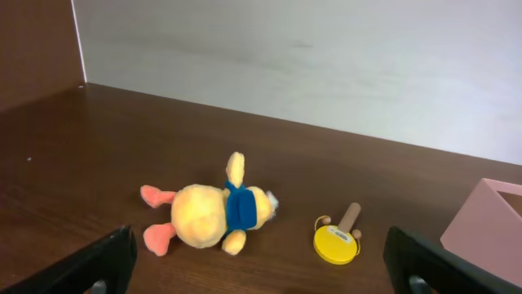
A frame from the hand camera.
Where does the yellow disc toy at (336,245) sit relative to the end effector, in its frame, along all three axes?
8.8 centimetres right / 16.7 centimetres down / 15.8 centimetres forward
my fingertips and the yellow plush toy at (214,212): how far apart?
about 18.5 centimetres
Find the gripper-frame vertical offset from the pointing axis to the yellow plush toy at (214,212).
10.7 centimetres down
